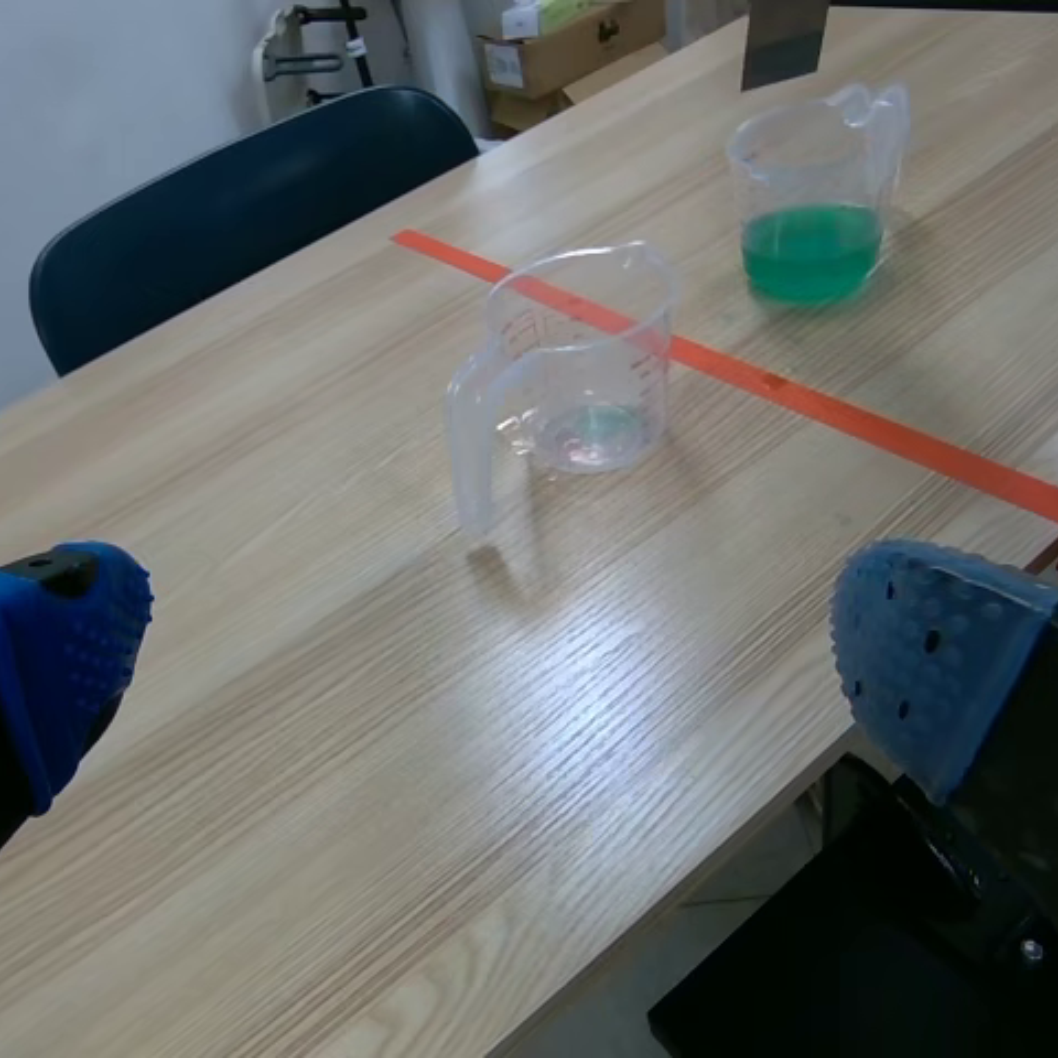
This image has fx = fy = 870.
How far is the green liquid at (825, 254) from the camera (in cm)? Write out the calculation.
Real size ≈ 7.3 cm
Edge pixels: (743, 254), (878, 254)
Size in the image = 878 - 743 = 135 px
Depth = focal length · real size / size in the image = 870 · 7.3 / 135 = 47.0 cm
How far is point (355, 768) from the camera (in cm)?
35.5
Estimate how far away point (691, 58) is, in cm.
84.2
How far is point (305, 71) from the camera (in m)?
2.051
